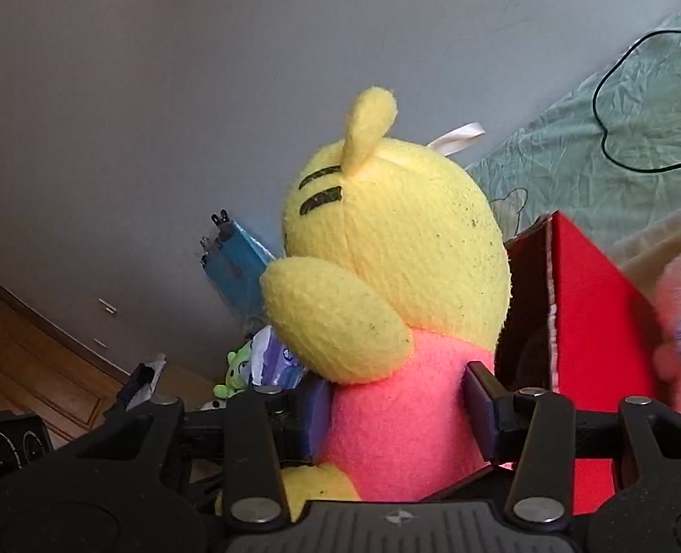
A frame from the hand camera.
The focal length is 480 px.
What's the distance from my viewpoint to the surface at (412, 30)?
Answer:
It's roughly 58.5 centimeters from the lens.
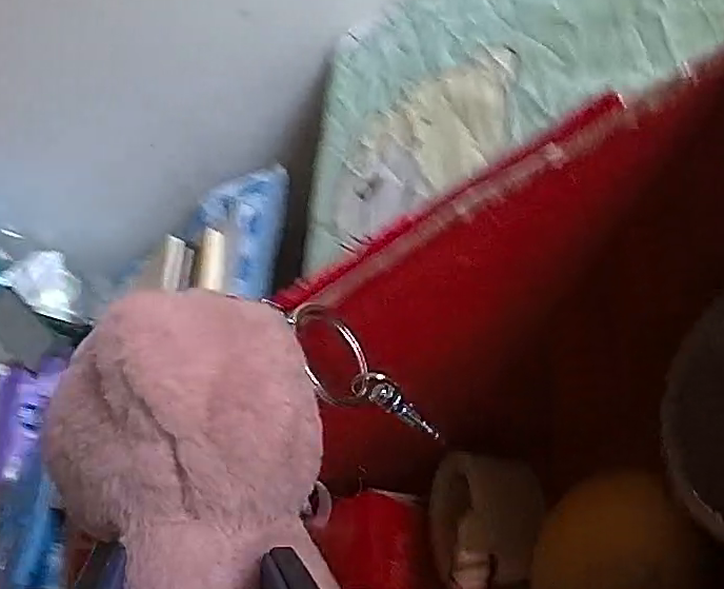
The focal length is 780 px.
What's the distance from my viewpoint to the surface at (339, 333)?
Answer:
It's roughly 24.2 centimeters from the lens.
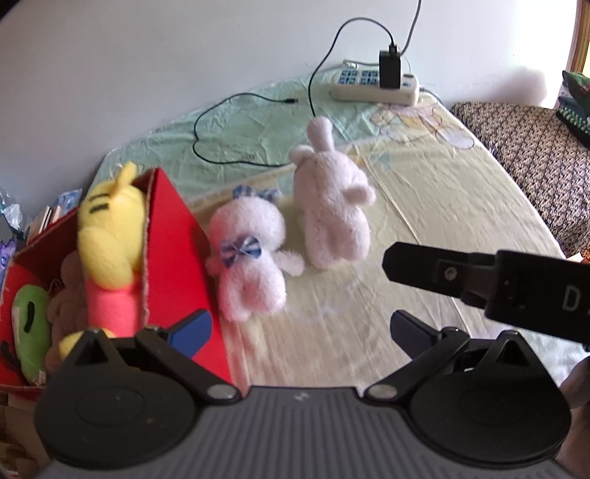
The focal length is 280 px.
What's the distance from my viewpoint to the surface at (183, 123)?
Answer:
It's roughly 52.2 centimeters from the lens.
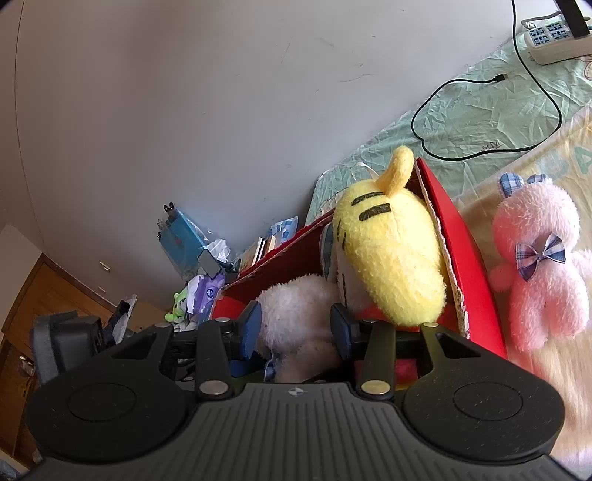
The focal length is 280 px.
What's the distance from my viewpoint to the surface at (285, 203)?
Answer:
It's roughly 77.9 centimeters from the lens.
